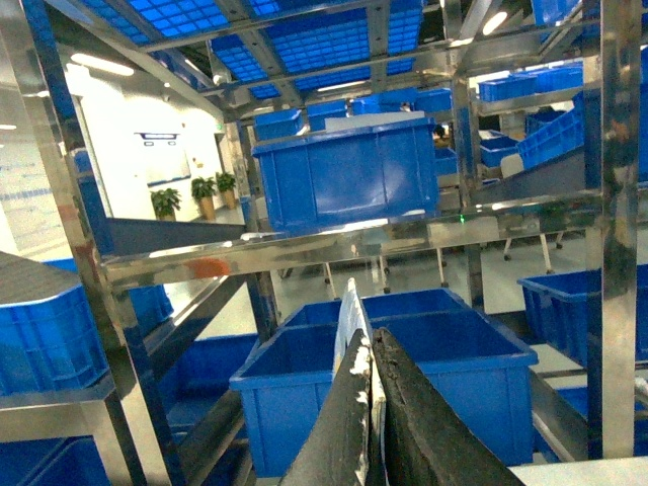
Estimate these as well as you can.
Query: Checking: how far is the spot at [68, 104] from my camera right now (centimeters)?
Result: 51.6cm
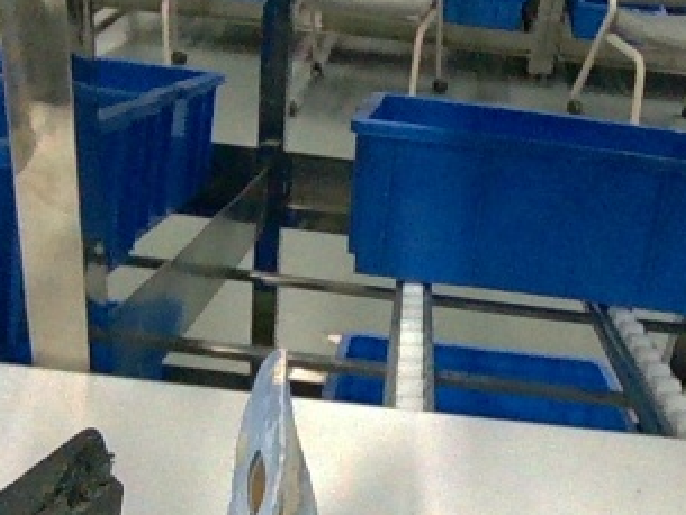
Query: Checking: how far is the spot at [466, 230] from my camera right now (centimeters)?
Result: 97.1cm
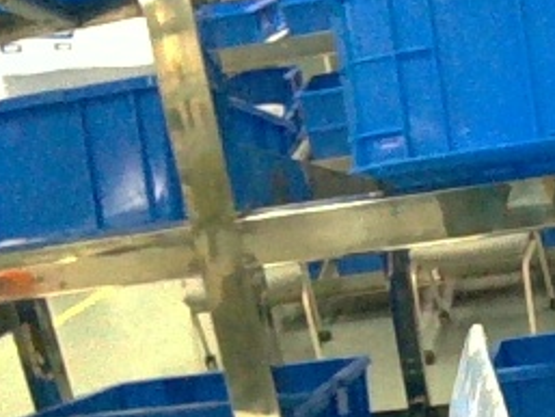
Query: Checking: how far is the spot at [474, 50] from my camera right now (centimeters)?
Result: 61.7cm
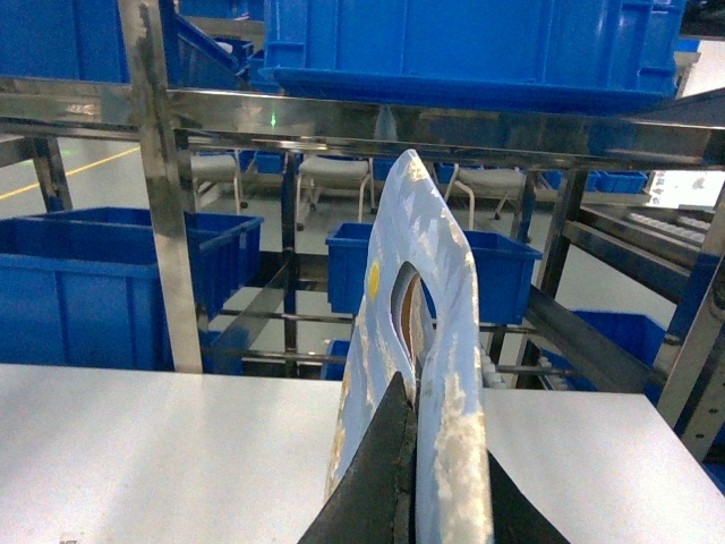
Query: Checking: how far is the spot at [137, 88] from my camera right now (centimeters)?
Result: 45.0cm
